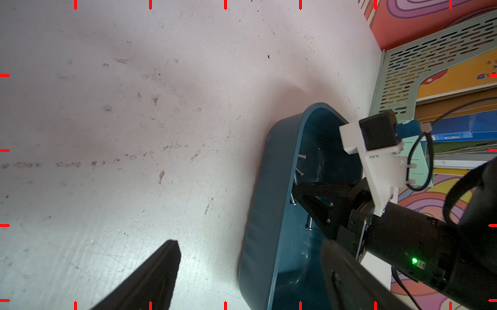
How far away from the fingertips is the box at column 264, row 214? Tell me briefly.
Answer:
About 10.2 centimeters.
